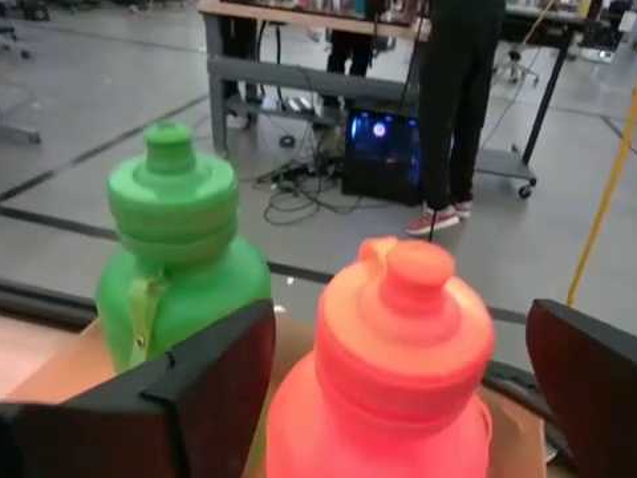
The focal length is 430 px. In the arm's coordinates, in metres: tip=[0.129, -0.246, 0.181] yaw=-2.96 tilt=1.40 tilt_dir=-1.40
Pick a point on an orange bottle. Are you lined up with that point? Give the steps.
Orange bottle: at (404, 365)
Spot straight below the gripper: (391, 351)
Error right in the picture ≈ 0.004 m
Error up in the picture ≈ -0.003 m
Picture right, in the arm's axes = (cos(yaw), sin(yaw)) = (cos(-2.96), sin(-2.96)) = (-0.984, -0.181)
Picture up, in the arm's axes = (-sin(yaw), cos(yaw)) = (0.181, -0.984)
Move = error right × picture right + error up × picture up = 0.004 × (-0.984, -0.181) + (-0.003) × (0.181, -0.984) = (-0.004, 0.002) m
Target = tip + move = (0.129, -0.246) + (-0.004, 0.002) = (0.125, -0.244) m
Length of the move = √((-0.004)² + 0.002²) = 0.004 m
Lined up (within 0.02 m)? 0.004 < 0.02, so yes
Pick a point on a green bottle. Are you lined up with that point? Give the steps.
Green bottle: at (177, 259)
Spot straight below the gripper: (391, 351)
Error right in the picture ≈ -0.079 m
Error up in the picture ≈ 0.056 m
Picture right, in the arm's axes = (cos(yaw), sin(yaw)) = (cos(-2.96), sin(-2.96)) = (-0.984, -0.181)
Picture up, in the arm's axes = (-sin(yaw), cos(yaw)) = (0.181, -0.984)
Move = error right × picture right + error up × picture up = -0.079 × (-0.984, -0.181) + 0.056 × (0.181, -0.984) = (0.088, -0.041) m
Target = tip + move = (0.129, -0.246) + (0.088, -0.041) = (0.217, -0.287) m
Length of the move = √(0.088² + (-0.041)²) = 0.097 m
Lined up (within 0.02 m)? 0.097 ≥ 0.02, so no
